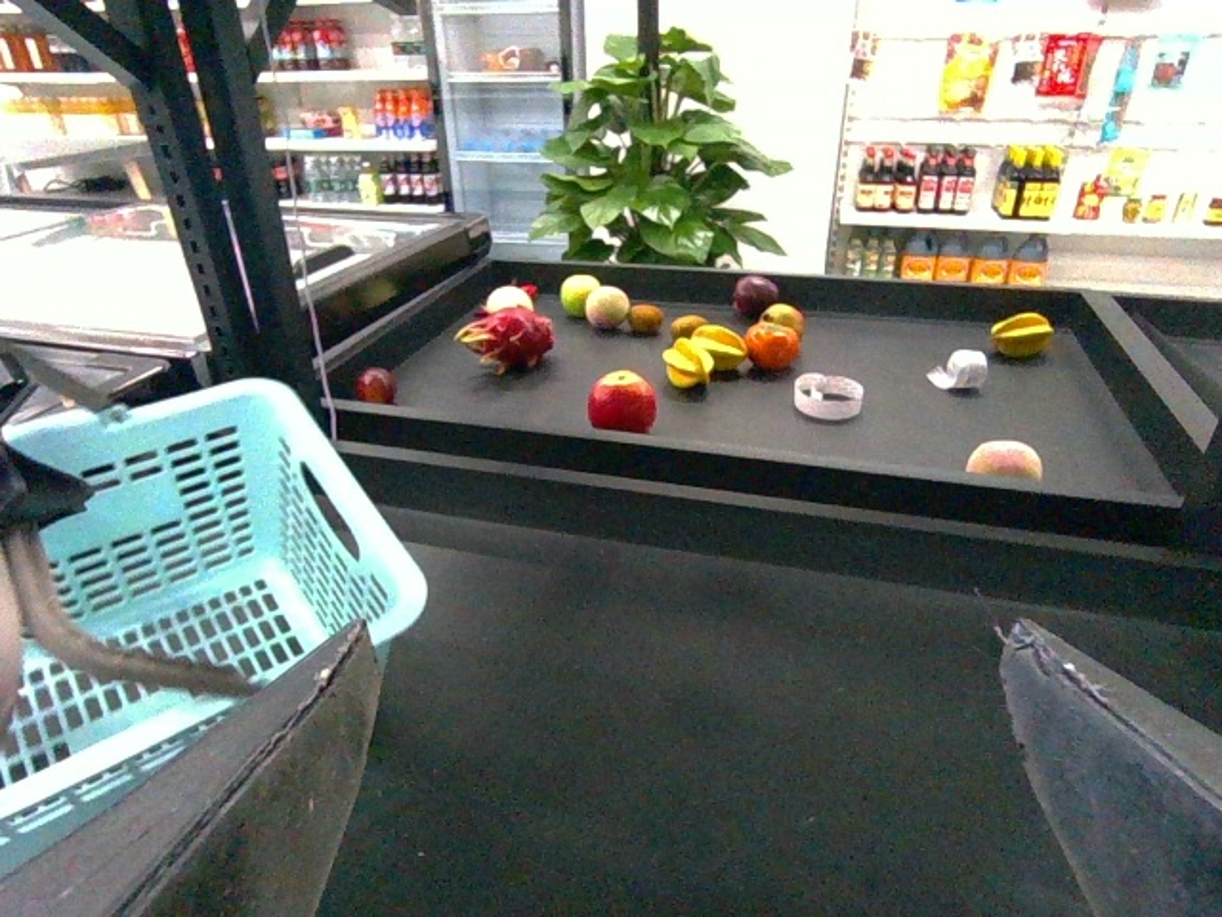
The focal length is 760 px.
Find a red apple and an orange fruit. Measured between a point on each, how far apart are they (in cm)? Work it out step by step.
Red apple: pixel (623, 402), depth: about 102.1 cm
Orange fruit: pixel (770, 346), depth: about 120.5 cm
Difference in the image plane: about 25.7 cm
Depth difference = 120.5 - 102.1 = 18.4 cm
Straight-line distance = sqrt(difference in the image plane^2 + depth difference^2) = sqrt(25.7^2 + 18.4^2) = 31.6 cm
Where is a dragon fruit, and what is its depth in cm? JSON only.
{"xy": [510, 339], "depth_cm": 120.1}
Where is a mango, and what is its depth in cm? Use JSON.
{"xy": [1024, 335], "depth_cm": 122.2}
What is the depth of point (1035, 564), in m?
0.711
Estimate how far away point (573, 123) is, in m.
2.284
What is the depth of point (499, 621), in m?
0.724
